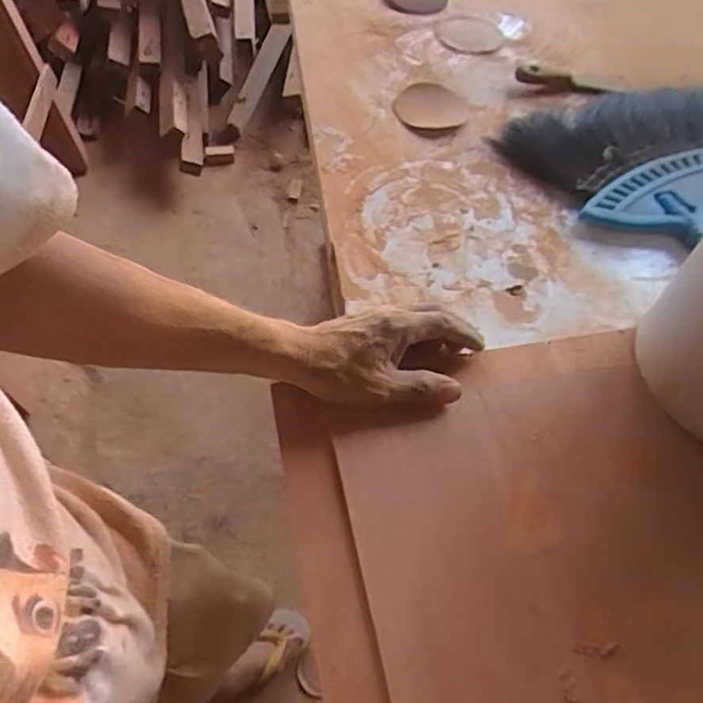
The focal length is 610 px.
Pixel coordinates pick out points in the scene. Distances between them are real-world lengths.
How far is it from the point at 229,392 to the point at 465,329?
0.985 meters

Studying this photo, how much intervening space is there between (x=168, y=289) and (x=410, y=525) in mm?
242

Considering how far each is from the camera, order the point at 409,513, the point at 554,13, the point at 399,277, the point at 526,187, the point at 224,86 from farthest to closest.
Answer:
the point at 224,86
the point at 554,13
the point at 526,187
the point at 399,277
the point at 409,513

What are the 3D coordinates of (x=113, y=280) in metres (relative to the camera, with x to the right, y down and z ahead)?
(-0.160, -0.048, 0.406)

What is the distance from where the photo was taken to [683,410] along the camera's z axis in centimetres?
48.7

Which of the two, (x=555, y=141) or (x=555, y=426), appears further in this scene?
(x=555, y=141)

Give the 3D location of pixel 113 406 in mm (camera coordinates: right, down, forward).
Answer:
(-576, 134, 1467)

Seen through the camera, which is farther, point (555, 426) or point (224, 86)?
point (224, 86)

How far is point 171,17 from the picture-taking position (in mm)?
1872

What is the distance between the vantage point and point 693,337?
0.462 metres

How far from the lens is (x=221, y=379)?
1.411 metres

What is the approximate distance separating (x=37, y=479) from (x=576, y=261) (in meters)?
0.521

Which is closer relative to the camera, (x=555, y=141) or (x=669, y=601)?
(x=669, y=601)

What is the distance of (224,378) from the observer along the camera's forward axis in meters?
1.404

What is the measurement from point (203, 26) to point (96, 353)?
1732 millimetres

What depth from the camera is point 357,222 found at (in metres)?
0.634

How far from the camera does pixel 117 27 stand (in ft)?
6.138

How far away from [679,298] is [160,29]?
1.905 m

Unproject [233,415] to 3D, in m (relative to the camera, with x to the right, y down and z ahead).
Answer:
(-0.274, 0.149, 1.413)

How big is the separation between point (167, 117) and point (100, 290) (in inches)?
63.27

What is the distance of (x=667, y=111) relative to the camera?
739mm

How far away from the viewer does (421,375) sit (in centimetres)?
47.8

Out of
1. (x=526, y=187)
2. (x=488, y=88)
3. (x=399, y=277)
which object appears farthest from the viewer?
(x=488, y=88)
